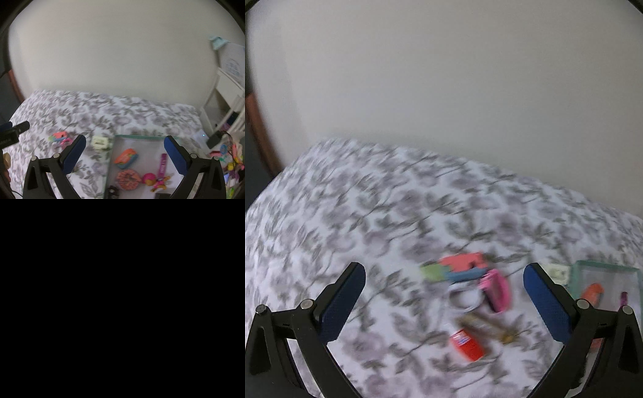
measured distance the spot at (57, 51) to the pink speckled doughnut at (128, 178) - 70 centimeters.
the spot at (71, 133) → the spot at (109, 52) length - 39 centimeters.
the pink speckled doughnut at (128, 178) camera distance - 20 centimeters.
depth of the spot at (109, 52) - 38 centimeters.
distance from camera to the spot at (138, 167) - 24 centimeters.
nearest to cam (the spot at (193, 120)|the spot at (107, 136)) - The spot at (107, 136).
